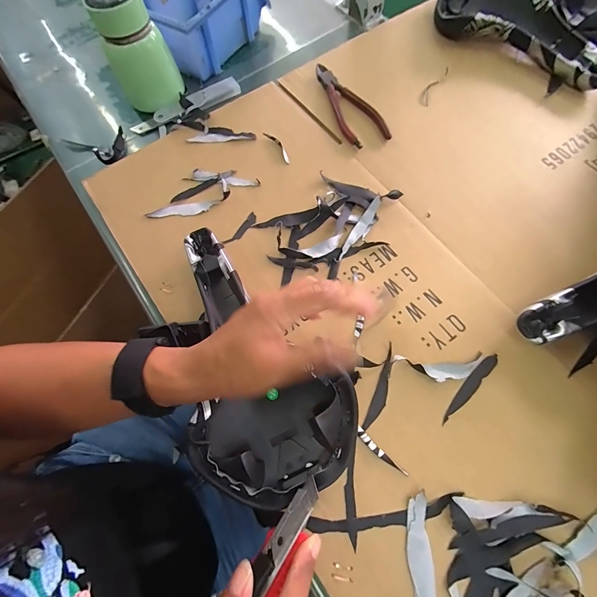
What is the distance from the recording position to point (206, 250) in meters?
0.323

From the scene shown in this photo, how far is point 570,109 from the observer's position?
412 mm

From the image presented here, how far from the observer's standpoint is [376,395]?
0.958 feet

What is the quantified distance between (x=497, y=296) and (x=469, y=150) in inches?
7.78

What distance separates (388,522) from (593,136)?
50.8 centimetres

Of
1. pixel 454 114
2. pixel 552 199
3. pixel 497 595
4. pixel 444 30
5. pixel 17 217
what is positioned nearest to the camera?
pixel 497 595

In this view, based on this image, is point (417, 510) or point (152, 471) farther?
point (152, 471)

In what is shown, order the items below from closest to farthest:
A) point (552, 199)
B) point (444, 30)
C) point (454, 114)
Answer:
1. point (552, 199)
2. point (454, 114)
3. point (444, 30)

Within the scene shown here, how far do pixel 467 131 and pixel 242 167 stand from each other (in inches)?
11.52

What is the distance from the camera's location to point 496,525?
24.5 cm

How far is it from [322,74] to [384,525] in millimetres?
531

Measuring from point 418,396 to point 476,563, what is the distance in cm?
12.7

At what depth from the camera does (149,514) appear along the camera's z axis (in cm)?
32.6

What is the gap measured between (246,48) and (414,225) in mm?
402

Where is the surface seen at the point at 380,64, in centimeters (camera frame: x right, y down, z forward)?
(11.6, -33.2, 44.0)

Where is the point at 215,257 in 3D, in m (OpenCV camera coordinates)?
(-0.084, -0.042, 0.317)

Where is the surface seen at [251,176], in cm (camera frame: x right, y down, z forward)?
(-5.7, -15.0, 38.2)

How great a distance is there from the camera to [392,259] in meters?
0.342

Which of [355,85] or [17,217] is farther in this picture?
[17,217]

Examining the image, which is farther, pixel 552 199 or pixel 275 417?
pixel 552 199

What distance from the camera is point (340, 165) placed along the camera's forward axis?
15.10 inches

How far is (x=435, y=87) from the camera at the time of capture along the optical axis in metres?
0.426

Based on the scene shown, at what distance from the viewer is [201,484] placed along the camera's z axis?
0.404 meters
